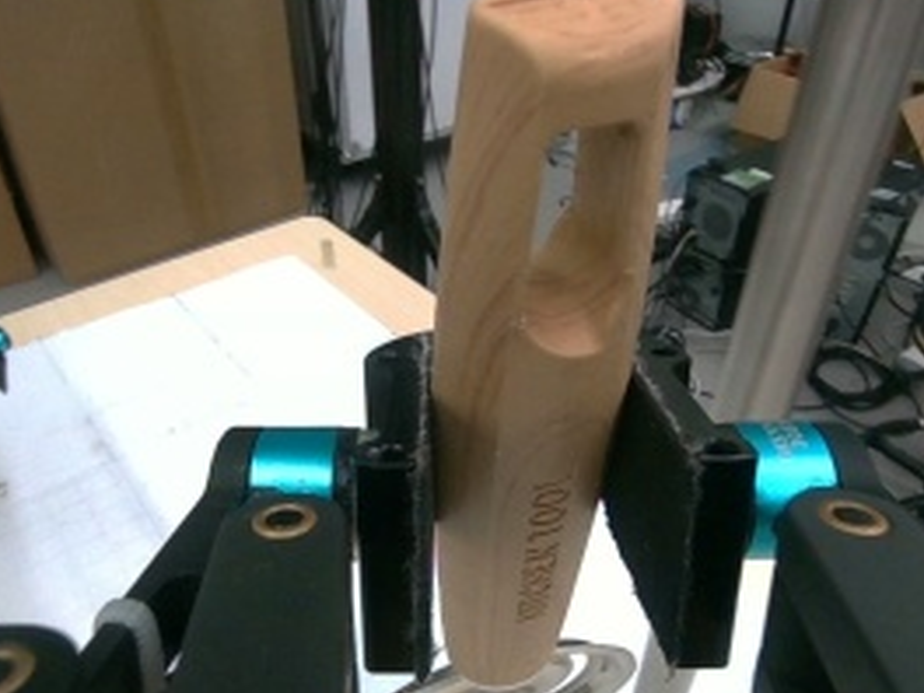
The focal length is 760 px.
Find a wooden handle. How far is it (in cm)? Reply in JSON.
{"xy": [572, 40], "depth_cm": 6.6}
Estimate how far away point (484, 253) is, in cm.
7.7
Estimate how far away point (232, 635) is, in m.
0.056
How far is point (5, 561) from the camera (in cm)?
49.6
